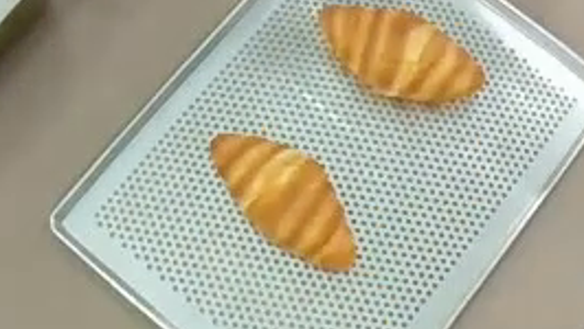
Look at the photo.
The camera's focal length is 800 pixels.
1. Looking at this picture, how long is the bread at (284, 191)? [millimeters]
144 mm
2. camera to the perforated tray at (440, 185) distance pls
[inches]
25.5 in
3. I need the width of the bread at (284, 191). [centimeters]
6.7 cm
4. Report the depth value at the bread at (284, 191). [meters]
0.603 m
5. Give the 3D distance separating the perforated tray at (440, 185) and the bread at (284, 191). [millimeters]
139 mm
